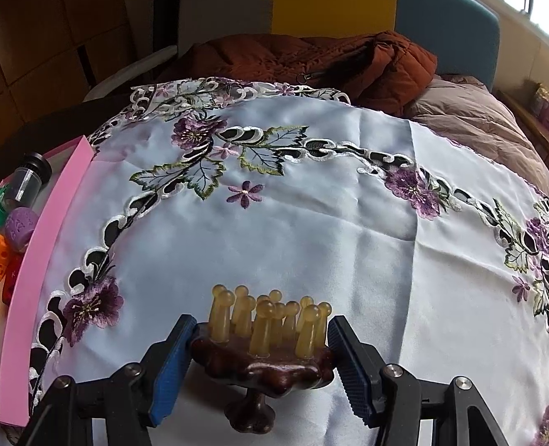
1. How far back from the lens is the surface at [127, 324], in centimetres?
12.6
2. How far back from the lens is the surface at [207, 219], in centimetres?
17.9
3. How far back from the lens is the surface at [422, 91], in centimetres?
44.8
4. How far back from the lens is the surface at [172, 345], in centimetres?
8.4
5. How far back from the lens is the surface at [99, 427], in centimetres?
8.3
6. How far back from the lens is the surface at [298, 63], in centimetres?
50.1
